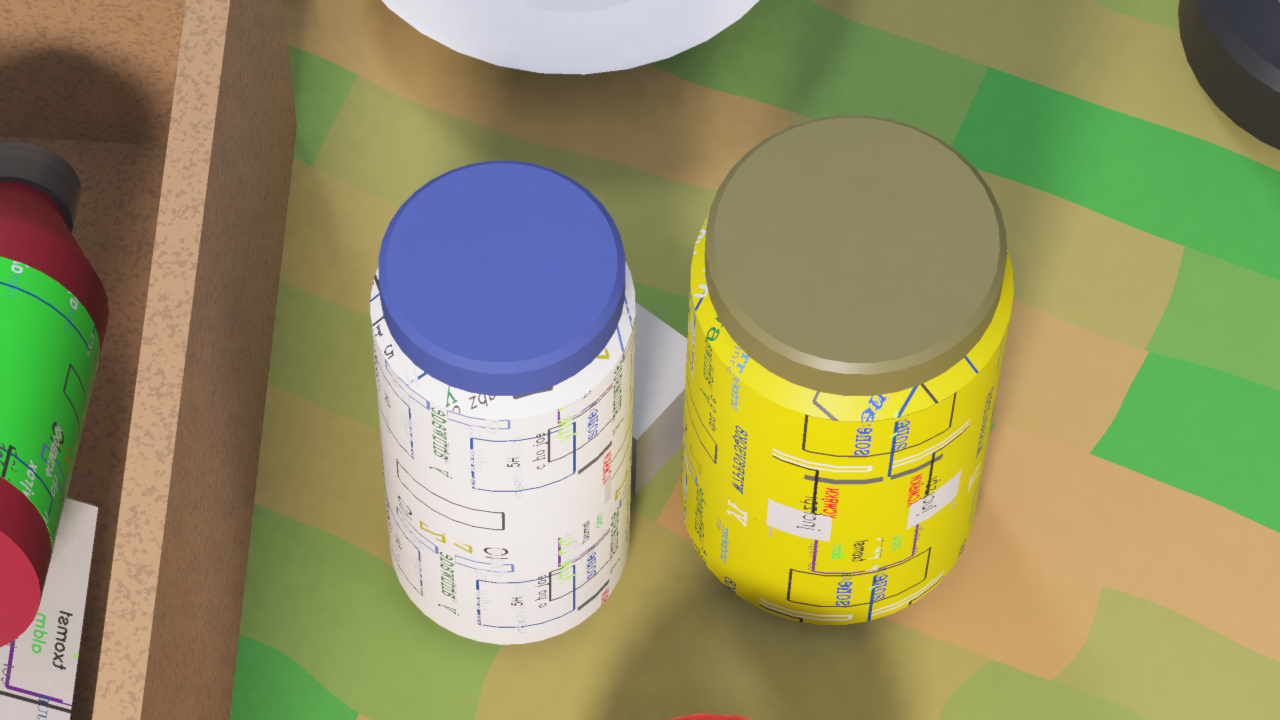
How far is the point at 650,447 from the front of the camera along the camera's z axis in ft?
3.797

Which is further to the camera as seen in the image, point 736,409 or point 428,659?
point 428,659

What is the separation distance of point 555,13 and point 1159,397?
0.685 feet

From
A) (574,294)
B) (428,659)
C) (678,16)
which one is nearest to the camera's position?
(574,294)

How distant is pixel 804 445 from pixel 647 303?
0.150m

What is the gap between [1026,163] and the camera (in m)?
1.226

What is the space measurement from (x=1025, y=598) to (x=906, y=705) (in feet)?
0.151

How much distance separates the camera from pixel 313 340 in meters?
1.194

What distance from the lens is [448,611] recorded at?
1.135m

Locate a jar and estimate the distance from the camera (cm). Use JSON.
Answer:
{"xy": [842, 368], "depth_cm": 103.3}

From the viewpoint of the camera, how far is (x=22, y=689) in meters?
1.072

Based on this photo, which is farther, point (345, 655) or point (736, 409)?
point (345, 655)

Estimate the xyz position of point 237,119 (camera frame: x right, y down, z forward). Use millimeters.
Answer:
(-101, -60, 1076)

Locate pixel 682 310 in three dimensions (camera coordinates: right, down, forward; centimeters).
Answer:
(1.2, -1.4, 120.1)

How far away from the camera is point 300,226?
1212mm

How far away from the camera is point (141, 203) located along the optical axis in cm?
121.2

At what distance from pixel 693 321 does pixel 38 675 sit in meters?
0.187

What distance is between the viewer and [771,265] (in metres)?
1.045
